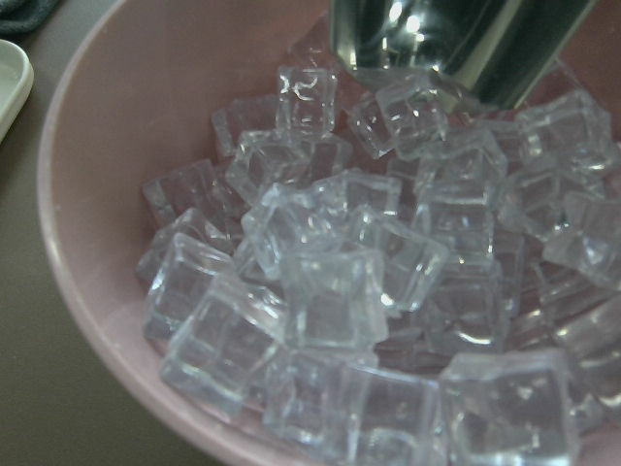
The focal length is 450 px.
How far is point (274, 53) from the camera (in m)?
0.187
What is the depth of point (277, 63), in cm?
19.0
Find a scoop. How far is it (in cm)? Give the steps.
Location: (490, 46)
Edge pixels: (336, 54), (557, 54)
Span in the image = 557 - 336 = 221 px
Real span ~ 6.0 cm
Depth = focal length * real span / span in the image = 450 * 6.0 / 221 = 12.2 cm
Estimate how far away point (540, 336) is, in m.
0.136
